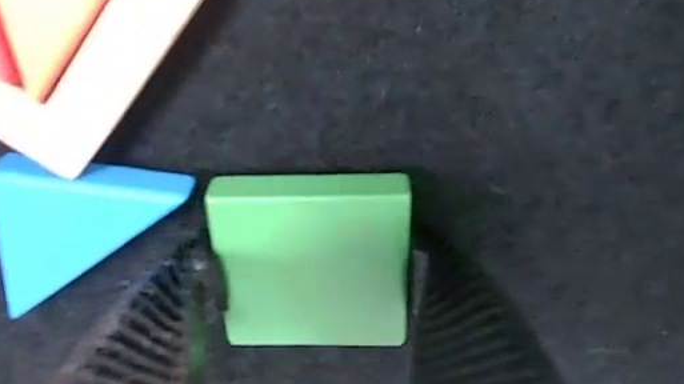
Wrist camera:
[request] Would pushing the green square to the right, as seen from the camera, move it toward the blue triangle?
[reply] No.
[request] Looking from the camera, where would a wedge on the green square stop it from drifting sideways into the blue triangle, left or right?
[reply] Left.
